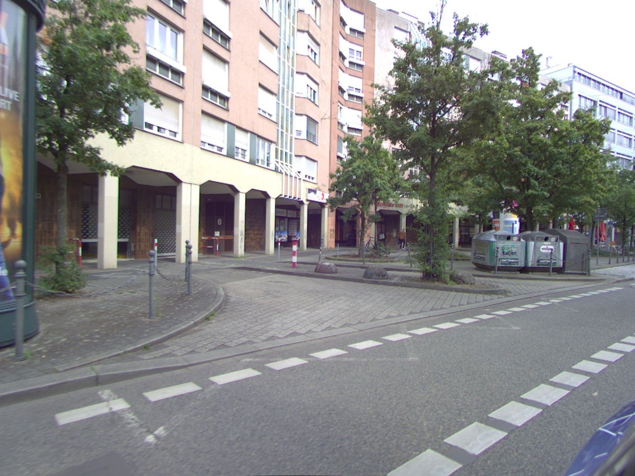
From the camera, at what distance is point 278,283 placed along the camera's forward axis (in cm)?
1111

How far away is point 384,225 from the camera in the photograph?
3979 centimetres

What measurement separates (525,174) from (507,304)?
11.1 metres

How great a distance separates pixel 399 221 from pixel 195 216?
1089 inches

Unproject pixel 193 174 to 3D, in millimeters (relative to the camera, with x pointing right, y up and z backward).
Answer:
(-5130, 2520, -15970)

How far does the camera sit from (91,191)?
579 inches

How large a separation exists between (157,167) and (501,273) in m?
13.4

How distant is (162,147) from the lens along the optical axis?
14.4 meters

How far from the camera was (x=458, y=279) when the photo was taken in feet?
39.0

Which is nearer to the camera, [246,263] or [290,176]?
[246,263]

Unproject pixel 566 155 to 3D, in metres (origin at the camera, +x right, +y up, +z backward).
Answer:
(10.35, 3.31, -17.04)

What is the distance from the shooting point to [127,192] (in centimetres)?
1630

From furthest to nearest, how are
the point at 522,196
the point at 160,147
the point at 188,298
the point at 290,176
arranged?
the point at 290,176 > the point at 522,196 > the point at 160,147 > the point at 188,298

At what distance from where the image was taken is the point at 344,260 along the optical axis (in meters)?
19.3

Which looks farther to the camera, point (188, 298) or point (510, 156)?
point (510, 156)

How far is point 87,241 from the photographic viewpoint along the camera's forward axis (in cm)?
1473

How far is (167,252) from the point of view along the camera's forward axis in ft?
69.4

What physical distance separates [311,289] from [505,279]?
26.0 feet

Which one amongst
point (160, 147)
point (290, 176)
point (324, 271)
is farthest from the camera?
point (290, 176)

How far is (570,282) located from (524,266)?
2.11 m

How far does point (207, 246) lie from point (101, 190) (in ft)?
27.6

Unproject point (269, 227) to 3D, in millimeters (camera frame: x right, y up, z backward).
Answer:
(-2752, 601, -22197)
